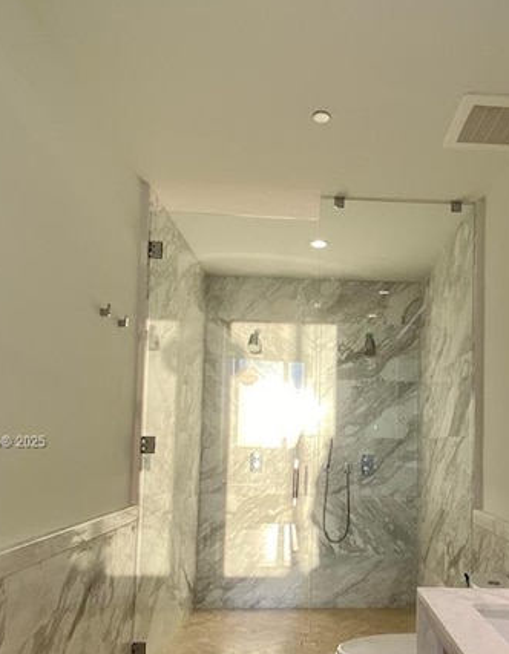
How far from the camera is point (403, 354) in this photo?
3.92 meters

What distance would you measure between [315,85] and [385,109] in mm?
293

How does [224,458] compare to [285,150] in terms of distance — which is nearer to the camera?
[285,150]

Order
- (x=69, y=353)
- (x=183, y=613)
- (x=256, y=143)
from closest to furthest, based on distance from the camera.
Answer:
(x=69, y=353)
(x=256, y=143)
(x=183, y=613)

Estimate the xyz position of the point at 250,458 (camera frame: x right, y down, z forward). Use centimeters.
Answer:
(-2, 95, 394)

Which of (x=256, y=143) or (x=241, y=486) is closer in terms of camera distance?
(x=256, y=143)

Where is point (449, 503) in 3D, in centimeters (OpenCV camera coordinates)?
(114, 103, 306)

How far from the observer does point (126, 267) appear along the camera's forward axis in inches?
112

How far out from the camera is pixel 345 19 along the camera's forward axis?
1.89 metres

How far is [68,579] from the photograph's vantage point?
197cm

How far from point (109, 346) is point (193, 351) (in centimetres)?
132

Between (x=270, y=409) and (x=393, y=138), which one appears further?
(x=270, y=409)

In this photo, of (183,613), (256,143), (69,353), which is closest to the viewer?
(69,353)

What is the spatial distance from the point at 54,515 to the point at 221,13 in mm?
1679

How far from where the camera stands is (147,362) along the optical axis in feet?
10.1

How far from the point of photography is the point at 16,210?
1842 mm

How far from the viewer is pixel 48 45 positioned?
83.5 inches

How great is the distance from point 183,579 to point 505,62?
3.28 m

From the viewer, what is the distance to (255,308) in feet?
13.7

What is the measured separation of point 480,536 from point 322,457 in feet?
4.82

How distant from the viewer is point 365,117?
235cm

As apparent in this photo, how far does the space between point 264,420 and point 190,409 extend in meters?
0.51

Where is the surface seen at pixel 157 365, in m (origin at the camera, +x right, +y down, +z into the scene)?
(-0.51, 0.24, 3.20)
